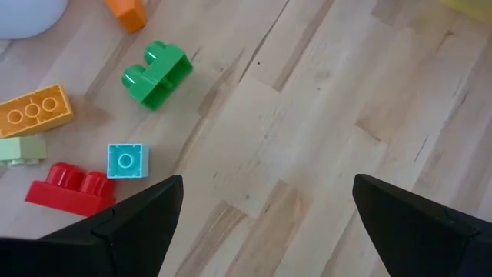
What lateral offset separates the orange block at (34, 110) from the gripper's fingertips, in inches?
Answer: Close to 8.5 inches to the left.
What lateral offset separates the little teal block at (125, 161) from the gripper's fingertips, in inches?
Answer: Close to 5.0 inches to the left.
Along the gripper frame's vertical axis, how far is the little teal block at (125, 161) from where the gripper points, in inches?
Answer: Shift 1.7 inches down.
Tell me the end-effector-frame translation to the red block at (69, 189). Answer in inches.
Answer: In the end effector's own frame, reaching the red block at (69, 189) takes a move of 6.7 inches to the left, 2.4 inches down and 3.7 inches forward.
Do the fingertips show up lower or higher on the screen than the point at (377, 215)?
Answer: The fingertips are higher in the frame.
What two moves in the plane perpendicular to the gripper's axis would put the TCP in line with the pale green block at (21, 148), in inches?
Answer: Move the gripper 8.4 inches to the left and 1.1 inches down.
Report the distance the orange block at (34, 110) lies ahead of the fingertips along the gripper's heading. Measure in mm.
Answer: 134 millimeters from the fingertips.
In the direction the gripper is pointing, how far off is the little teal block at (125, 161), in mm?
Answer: Estimated 116 millimeters.
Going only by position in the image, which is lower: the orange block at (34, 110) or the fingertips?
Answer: In the image, the fingertips appear lower than the orange block at (34, 110).
